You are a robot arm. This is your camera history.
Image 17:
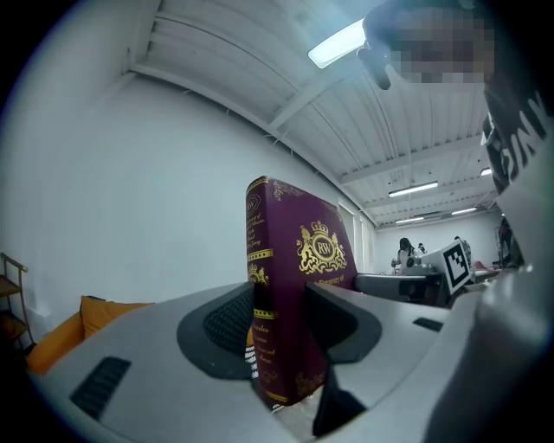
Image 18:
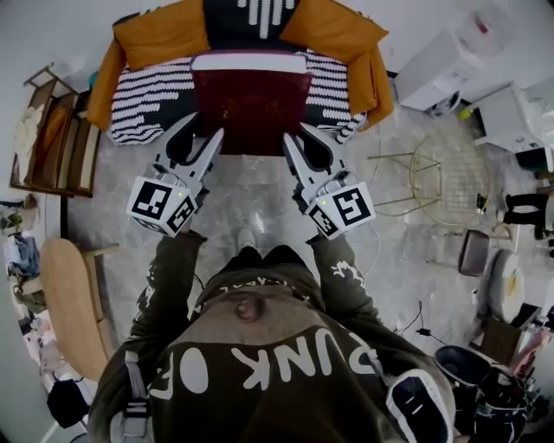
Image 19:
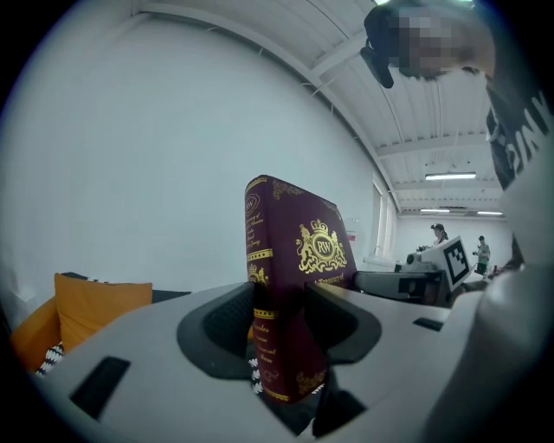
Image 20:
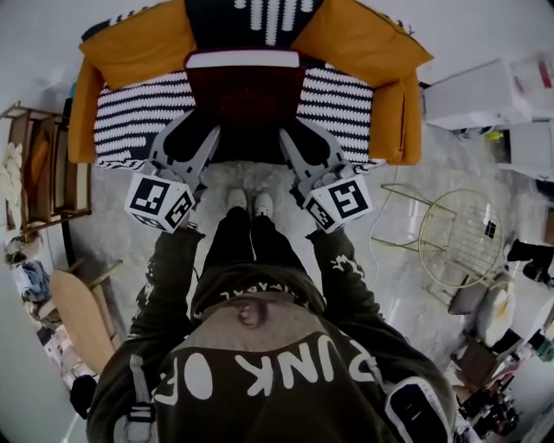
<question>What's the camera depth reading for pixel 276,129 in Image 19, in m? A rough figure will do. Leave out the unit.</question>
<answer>0.9</answer>
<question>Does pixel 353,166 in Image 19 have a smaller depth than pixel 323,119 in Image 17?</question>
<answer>No</answer>
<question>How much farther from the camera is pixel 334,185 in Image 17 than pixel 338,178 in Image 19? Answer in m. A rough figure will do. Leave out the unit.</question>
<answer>1.4</answer>
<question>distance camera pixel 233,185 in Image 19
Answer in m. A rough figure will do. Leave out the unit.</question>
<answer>0.7</answer>
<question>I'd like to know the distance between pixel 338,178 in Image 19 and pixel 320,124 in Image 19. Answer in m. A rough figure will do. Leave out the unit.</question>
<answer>0.6</answer>
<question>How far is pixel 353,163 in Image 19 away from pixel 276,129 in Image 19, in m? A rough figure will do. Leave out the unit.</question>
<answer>1.4</answer>
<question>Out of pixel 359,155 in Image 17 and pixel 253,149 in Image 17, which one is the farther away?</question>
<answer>pixel 359,155 in Image 17</answer>
